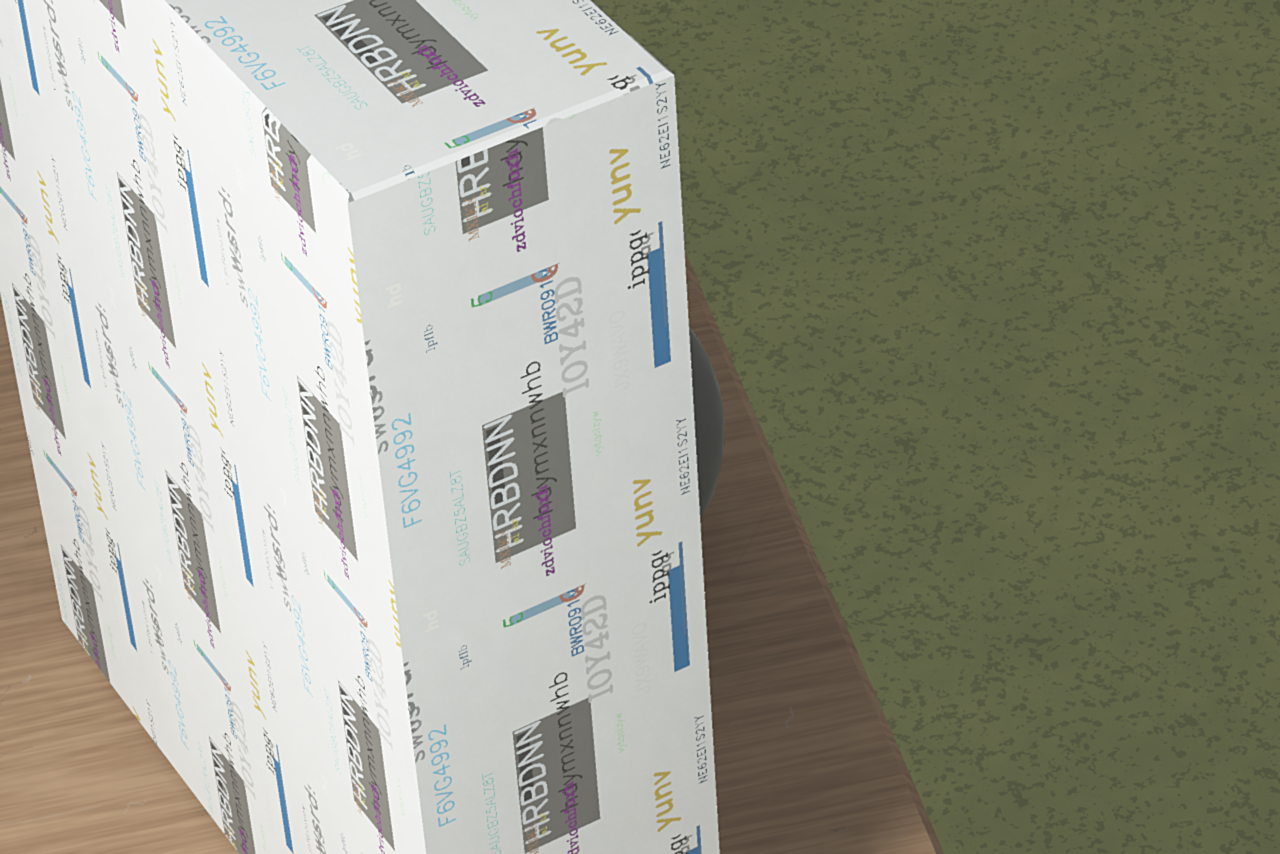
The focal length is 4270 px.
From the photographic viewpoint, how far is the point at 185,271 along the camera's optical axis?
67.6 centimetres

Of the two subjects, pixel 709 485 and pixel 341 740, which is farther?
pixel 709 485

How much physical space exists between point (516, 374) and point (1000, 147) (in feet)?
6.119

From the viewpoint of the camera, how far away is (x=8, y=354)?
2.952 feet

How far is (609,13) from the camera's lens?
2604 mm

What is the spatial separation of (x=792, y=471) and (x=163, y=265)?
5.211ft

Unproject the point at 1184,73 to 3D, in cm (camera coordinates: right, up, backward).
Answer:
(32.2, 20.9, -252.4)

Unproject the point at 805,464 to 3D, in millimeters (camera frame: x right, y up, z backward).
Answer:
(88, -20, -2269)

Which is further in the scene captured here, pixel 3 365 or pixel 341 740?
pixel 3 365

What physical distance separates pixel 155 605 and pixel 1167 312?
1631 millimetres

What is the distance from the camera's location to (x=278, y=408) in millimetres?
660

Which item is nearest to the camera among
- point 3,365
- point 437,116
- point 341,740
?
point 437,116

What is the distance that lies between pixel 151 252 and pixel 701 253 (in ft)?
5.681

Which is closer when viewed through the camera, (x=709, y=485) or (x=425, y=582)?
(x=425, y=582)

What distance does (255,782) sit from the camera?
75.3 cm

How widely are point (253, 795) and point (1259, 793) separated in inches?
53.57

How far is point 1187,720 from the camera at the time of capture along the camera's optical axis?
210.4 centimetres

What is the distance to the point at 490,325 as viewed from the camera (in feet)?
2.048

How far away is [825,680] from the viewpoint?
2.657 feet

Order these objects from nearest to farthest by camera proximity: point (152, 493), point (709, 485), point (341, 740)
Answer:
point (341, 740) < point (152, 493) < point (709, 485)

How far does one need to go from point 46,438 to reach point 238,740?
7.7cm

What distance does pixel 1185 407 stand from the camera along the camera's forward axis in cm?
228.8

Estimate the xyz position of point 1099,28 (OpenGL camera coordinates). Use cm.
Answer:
(27.6, 24.0, -256.4)
